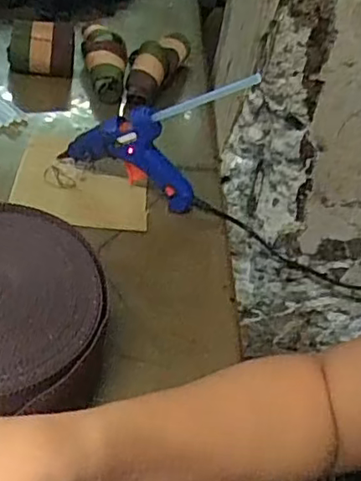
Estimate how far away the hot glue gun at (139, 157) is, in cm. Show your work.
Edges: (69, 142), (193, 205)
Physical size ~ 13.4 cm
Size in the image = sqrt((193 - 69)**2 + (205 - 142)**2) = 139 px
Focal length ~ 600 px
Distance = focal length * physical size / size in the image = 600 * 13.4 / 139 = 57.8 cm
